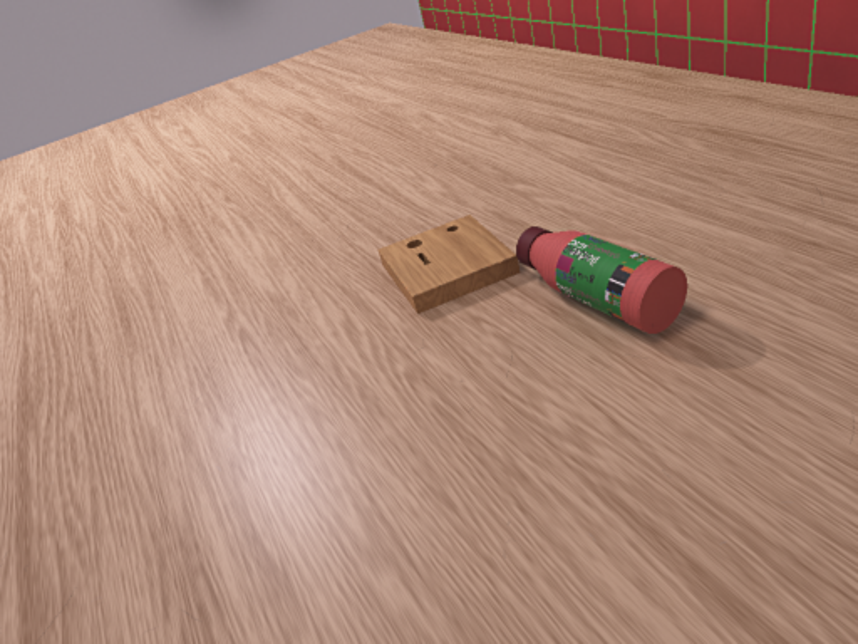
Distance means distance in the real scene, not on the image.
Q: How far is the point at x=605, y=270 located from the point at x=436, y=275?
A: 0.138 m
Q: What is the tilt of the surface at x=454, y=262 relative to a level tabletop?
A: 0°
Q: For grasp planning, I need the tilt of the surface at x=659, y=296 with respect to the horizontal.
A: 90°
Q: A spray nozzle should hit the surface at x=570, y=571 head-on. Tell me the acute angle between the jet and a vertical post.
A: 0°
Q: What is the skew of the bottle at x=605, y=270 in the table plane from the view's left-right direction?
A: 55°
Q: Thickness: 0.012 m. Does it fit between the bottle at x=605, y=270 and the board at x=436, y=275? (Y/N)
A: N
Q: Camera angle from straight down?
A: 57°
